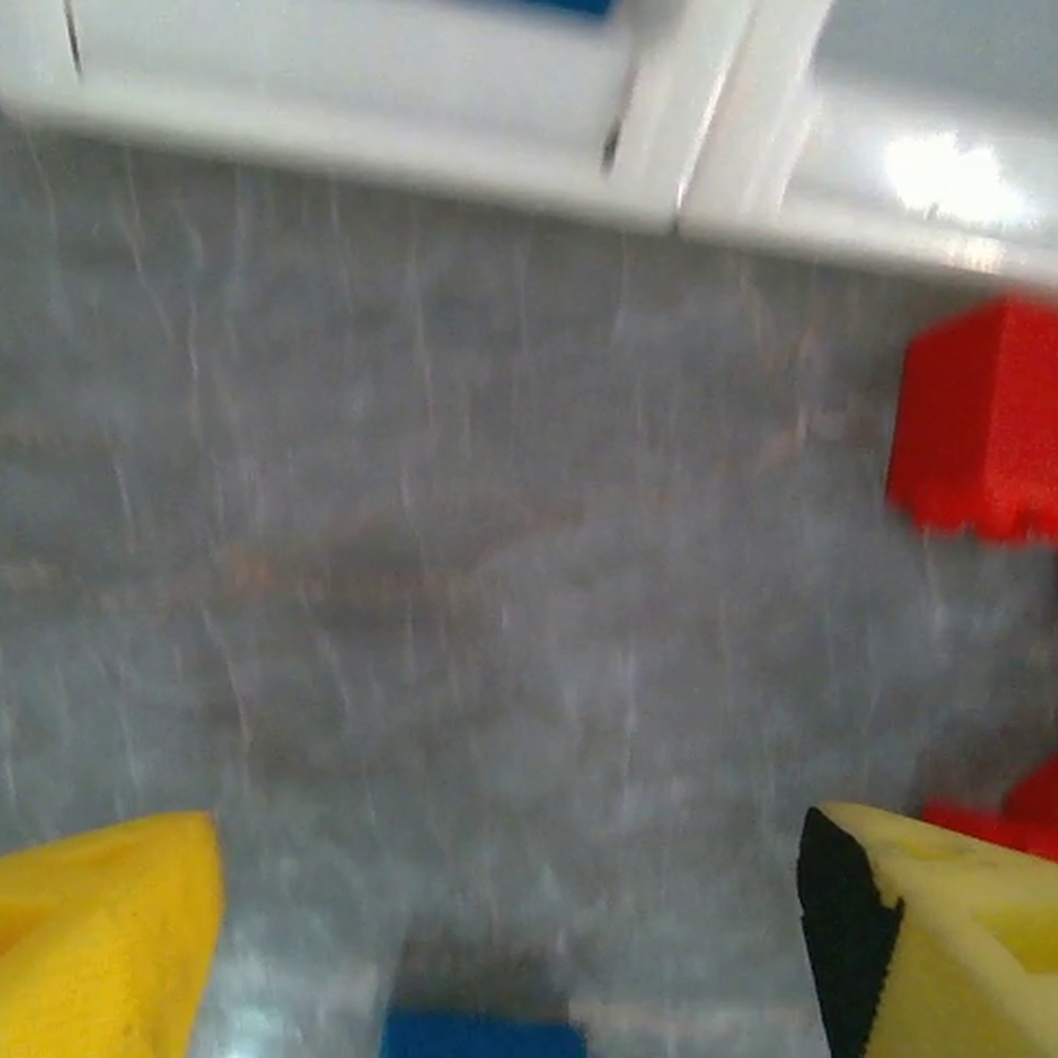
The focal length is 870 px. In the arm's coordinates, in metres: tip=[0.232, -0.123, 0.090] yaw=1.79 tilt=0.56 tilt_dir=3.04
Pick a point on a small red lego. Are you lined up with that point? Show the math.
Small red lego: pixel (1021, 391)
Going straight down, the gripper lands at: (427, 737)
Gap right in the image: about 0.110 m
Gap up in the image: about 0.065 m
Image right, in the arm's axes = (cos(yaw), sin(yaw)) = (cos(1.79), sin(1.79)) = (-0.217, 0.976)
Image up, in the arm's axes = (-sin(yaw), cos(yaw)) = (-0.976, -0.217)
Move = gap right * image right + gap up * image up = 0.110 * (-0.217, 0.976) + 0.065 * (-0.976, -0.217) = (-0.087, 0.093) m
New position = tip + move = (0.232, -0.123) + (-0.087, 0.093) = (0.145, -0.030) m
Length of the move = sqrt((-0.087)^2 + 0.093^2) = 0.127 m
Lined up (within 0.02 m)? 0.127 >= 0.02, so no
